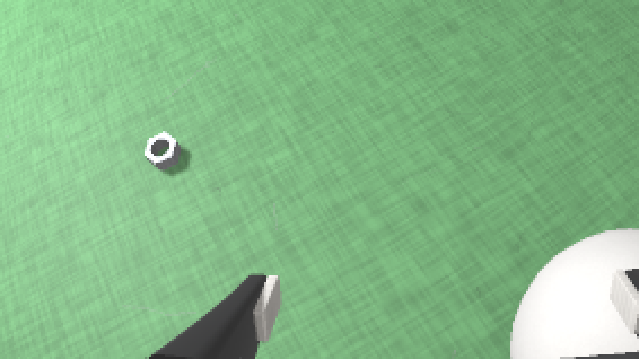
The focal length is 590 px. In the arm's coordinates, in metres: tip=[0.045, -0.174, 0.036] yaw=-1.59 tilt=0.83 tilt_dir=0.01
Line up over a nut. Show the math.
Nut: at (156, 147)
Spot straight below the gripper: (440, 354)
Offset right in the image ≈ -0.114 m
Offset up in the image ≈ 0.080 m
Image right, in the arm's axes = (cos(yaw), sin(yaw)) = (cos(-1.59), sin(-1.59)) = (-0.019, -1.000)
Image up, in the arm's axes = (-sin(yaw), cos(yaw)) = (1.000, -0.019)
Move = offset right × image right + offset up × image up = -0.114 × (-0.019, -1.000) + 0.080 × (1.000, -0.019) = (0.082, 0.112) m
New position = tip + move = (0.045, -0.174) + (0.082, 0.112) = (0.127, -0.062) m
Distance to move = √(0.082² + 0.112²) = 0.139 m
Lined up before the move (within 0.02 m)? 0.139 ≥ 0.02, so no
